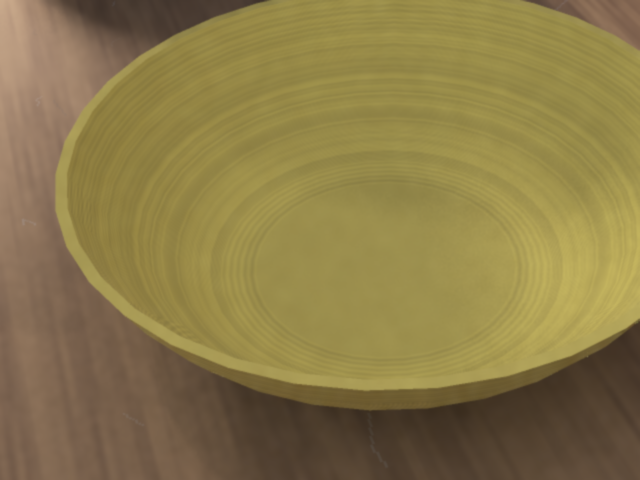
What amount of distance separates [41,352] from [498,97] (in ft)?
0.521

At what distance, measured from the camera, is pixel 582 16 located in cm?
43.8

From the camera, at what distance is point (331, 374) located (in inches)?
11.74

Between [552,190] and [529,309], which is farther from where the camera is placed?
[552,190]

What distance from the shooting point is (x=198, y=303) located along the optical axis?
312mm

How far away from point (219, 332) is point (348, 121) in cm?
9.7

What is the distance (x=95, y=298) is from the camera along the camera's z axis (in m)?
0.332

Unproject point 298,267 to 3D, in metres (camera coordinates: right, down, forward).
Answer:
(-0.006, 0.008, 0.332)

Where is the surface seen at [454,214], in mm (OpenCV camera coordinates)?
(40, -8, 346)

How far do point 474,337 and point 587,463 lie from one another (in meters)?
0.046

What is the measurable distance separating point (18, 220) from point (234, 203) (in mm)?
70

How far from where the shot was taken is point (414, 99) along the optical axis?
1.211ft

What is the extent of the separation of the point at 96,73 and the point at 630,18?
201 mm

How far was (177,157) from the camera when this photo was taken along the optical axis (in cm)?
34.5

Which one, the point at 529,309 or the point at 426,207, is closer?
the point at 529,309

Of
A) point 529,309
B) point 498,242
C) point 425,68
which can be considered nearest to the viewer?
point 529,309

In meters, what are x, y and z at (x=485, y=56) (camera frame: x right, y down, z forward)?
(0.052, -0.058, 0.363)

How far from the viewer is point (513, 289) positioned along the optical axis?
1.051ft

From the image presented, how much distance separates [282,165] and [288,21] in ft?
0.152

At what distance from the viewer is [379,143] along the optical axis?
368 millimetres

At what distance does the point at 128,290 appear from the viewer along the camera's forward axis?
0.941ft

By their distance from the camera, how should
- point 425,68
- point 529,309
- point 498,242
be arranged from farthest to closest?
point 425,68
point 498,242
point 529,309
